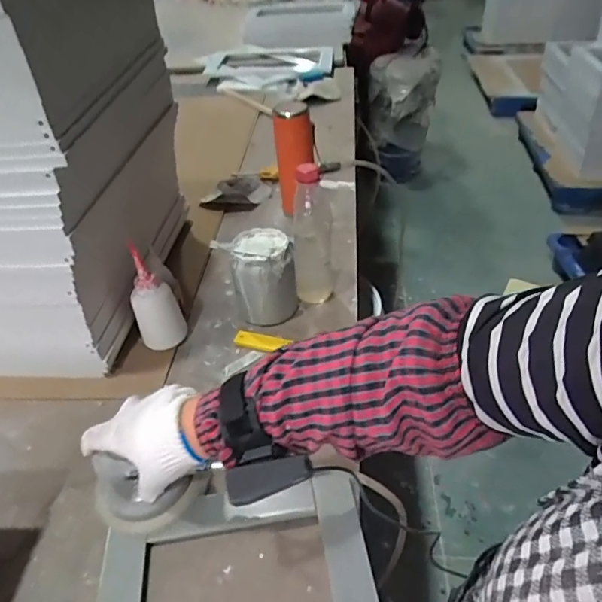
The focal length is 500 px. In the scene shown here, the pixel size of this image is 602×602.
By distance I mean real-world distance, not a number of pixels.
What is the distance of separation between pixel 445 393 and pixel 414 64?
2026mm

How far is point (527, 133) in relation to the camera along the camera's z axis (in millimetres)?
2351

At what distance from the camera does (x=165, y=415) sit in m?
0.43

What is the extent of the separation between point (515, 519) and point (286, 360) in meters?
1.01

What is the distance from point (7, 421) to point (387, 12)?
189.5cm

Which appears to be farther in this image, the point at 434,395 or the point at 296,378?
the point at 296,378

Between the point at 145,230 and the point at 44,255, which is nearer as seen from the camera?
the point at 44,255

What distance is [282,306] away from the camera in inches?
28.19

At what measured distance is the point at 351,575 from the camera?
1.471 ft

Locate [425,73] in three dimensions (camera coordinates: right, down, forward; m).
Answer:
(0.521, -0.953, 2.114)

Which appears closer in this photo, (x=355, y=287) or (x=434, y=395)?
(x=434, y=395)

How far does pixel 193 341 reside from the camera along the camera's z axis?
711 millimetres

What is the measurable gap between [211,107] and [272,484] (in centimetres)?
111.4

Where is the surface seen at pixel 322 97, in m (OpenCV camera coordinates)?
(0.057, -0.545, 1.351)

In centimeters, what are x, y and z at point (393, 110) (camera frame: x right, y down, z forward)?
(39.2, -81.1, 214.6)

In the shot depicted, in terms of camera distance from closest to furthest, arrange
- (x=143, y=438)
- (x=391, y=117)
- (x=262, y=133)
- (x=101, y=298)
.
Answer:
1. (x=143, y=438)
2. (x=101, y=298)
3. (x=262, y=133)
4. (x=391, y=117)

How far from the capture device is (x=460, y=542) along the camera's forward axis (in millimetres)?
1154

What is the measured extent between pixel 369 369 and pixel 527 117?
2.39 meters

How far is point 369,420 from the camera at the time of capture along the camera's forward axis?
1.207 ft

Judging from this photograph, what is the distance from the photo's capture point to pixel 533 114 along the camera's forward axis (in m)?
2.25

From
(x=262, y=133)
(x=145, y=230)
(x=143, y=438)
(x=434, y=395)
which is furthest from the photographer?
(x=262, y=133)

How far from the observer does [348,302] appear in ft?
2.48

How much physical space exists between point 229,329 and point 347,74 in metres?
1.05
